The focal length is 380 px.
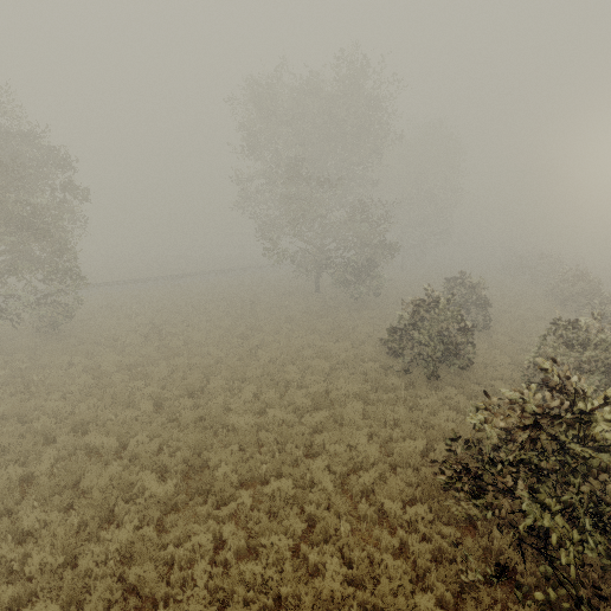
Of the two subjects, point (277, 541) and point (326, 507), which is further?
point (326, 507)

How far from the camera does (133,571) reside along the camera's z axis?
6.56 metres

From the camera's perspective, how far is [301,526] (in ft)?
24.8

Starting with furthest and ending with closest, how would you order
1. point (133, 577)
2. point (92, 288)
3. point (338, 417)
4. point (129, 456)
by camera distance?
point (92, 288), point (338, 417), point (129, 456), point (133, 577)

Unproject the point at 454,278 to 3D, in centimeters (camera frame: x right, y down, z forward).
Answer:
(851, -153, 2118)

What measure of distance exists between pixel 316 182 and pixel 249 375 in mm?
13801

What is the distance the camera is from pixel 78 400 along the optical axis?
13818mm

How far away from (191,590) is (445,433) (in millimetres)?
7091

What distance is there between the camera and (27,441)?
34.2 ft

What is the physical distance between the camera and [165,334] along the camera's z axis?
20.6 metres

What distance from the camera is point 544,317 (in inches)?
913

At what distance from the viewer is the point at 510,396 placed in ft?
19.6

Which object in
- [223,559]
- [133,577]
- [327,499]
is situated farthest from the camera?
[327,499]

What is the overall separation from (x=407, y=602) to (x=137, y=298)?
28809mm

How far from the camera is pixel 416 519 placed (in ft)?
26.4

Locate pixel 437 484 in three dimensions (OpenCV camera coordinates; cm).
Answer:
(312, 421, 883)

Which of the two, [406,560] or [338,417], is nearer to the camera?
[406,560]

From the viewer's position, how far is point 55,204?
18435 millimetres

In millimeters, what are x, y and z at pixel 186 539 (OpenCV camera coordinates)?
(-2230, 4421, 7377)

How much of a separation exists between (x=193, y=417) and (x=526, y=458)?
8857mm

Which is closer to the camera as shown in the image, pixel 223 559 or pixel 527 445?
pixel 527 445

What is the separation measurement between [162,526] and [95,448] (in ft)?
12.7
